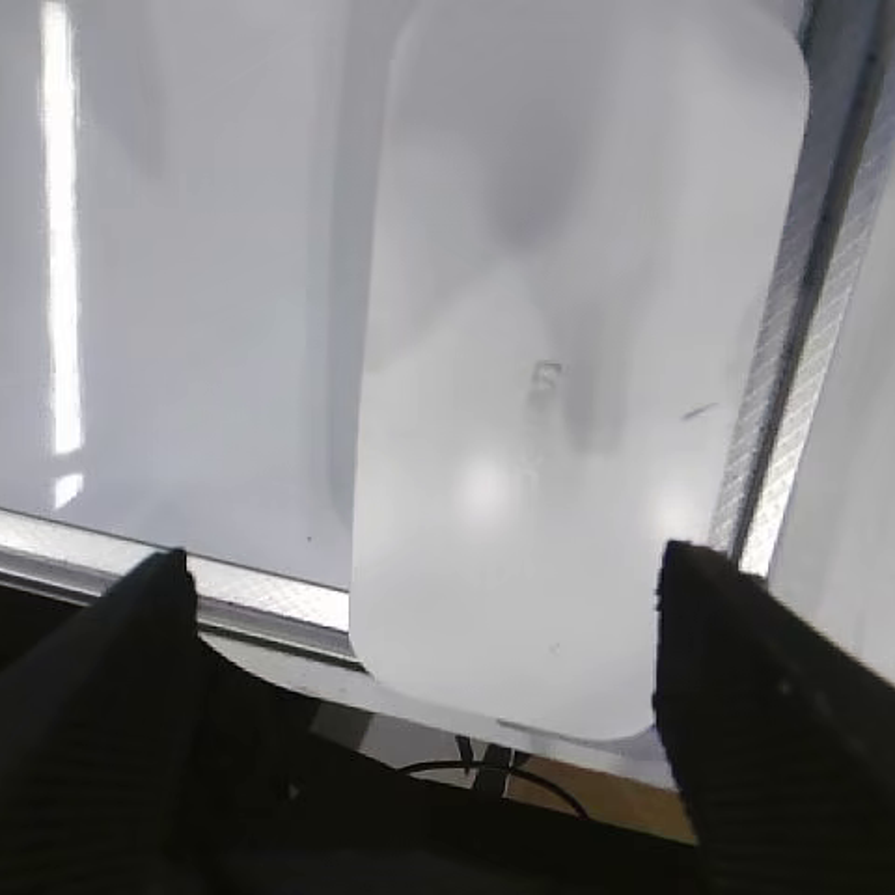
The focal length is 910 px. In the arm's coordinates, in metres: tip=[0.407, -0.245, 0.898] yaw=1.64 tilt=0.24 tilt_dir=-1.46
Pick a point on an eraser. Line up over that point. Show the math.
Eraser: pixel (575, 373)
Spot straight below the gripper: (468, 472)
Error right in the picture ≈ 0.016 m
Error up in the picture ≈ 0.018 m
Picture right, in the arm's axes = (cos(yaw), sin(yaw)) = (cos(1.64), sin(1.64)) = (-0.069, 0.998)
Picture up, in the arm's axes = (-sin(yaw), cos(yaw)) = (-0.998, -0.069)
Move = error right × picture right + error up × picture up = 0.016 × (-0.069, 0.998) + 0.018 × (-0.998, -0.069) = (-0.019, 0.015) m
New position = tip + move = (0.407, -0.245) + (-0.019, 0.015) = (0.388, -0.230) m
Length of the move = √((-0.019)² + 0.015²) = 0.024 m
Already lined up (within 0.02 m)? 0.024 ≥ 0.02, so no
